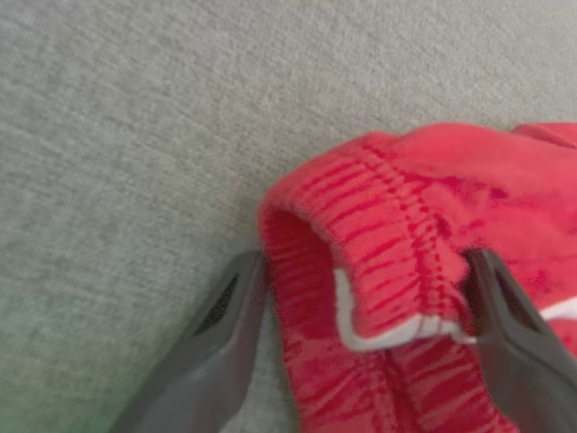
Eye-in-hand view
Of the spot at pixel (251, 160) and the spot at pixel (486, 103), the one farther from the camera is the spot at pixel (486, 103).
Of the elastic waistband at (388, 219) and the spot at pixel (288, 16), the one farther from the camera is the spot at pixel (288, 16).
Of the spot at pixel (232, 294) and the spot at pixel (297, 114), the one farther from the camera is the spot at pixel (297, 114).
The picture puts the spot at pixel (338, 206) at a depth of four inches.
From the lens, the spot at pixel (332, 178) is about four inches away.
